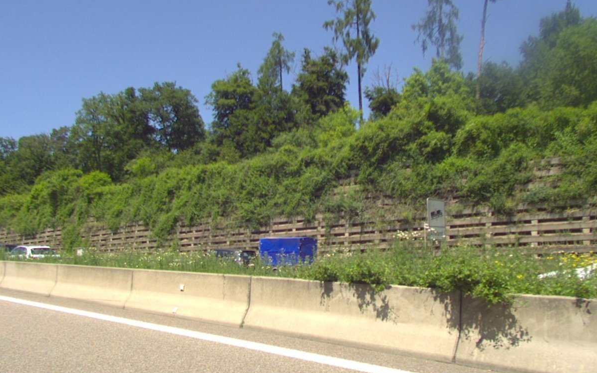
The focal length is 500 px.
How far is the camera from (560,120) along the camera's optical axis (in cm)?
2868

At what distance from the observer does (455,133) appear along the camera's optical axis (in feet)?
106

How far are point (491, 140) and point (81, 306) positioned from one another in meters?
25.5

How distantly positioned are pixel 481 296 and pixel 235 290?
407 centimetres

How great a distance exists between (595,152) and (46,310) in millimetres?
26333

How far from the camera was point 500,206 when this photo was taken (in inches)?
1103

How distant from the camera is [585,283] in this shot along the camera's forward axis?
5679 mm

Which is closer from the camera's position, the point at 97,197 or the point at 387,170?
the point at 387,170

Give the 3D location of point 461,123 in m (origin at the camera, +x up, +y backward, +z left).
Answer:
(3.81, -31.98, -10.14)

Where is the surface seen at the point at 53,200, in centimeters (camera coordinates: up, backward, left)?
(-181, -6489, 3244)

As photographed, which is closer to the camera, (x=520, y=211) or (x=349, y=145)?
(x=520, y=211)

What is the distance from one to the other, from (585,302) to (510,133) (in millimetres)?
27148

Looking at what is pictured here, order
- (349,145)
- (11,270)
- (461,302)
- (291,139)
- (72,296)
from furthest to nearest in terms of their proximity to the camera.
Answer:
(291,139)
(349,145)
(11,270)
(72,296)
(461,302)

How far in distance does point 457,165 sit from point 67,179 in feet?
168

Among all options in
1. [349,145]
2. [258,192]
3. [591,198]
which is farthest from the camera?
[258,192]

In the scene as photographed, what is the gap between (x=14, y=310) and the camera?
401 inches

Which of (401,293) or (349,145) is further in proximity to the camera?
(349,145)

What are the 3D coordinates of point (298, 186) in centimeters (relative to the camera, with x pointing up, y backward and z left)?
(0, -3860, 1)

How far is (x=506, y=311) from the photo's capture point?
5495 millimetres

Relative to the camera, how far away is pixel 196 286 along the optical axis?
8.79 meters

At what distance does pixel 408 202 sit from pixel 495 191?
530 cm

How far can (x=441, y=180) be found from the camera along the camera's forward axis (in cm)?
3137

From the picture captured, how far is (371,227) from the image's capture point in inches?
1306
